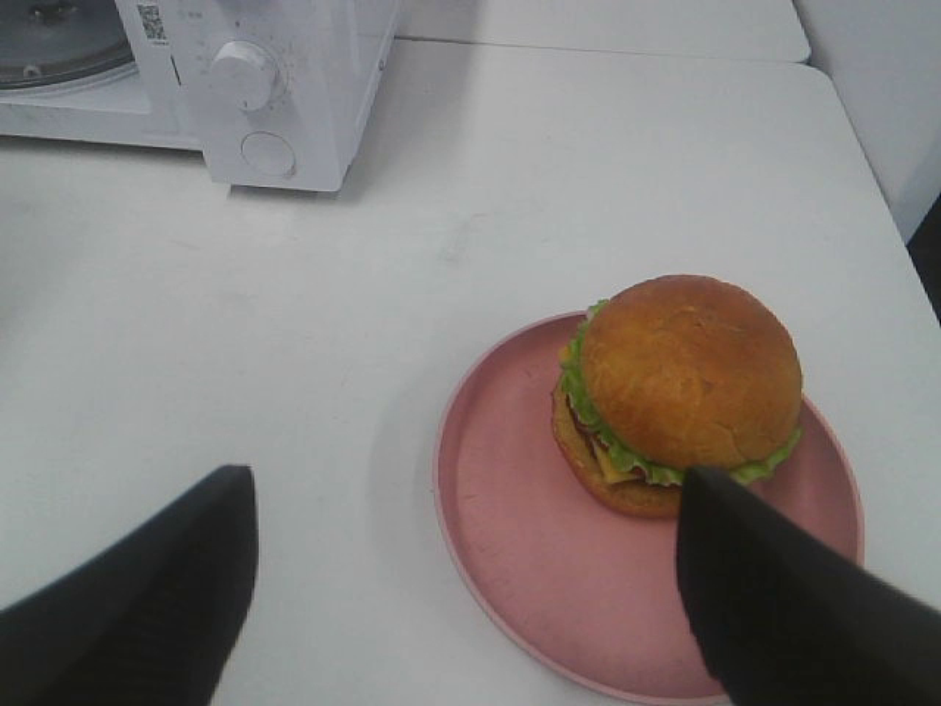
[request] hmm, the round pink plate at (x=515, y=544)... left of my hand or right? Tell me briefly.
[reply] That's right.
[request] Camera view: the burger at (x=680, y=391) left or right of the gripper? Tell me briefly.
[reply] Right, I think.
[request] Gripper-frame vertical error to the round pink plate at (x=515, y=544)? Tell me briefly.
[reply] Target offset 15.9 cm down.
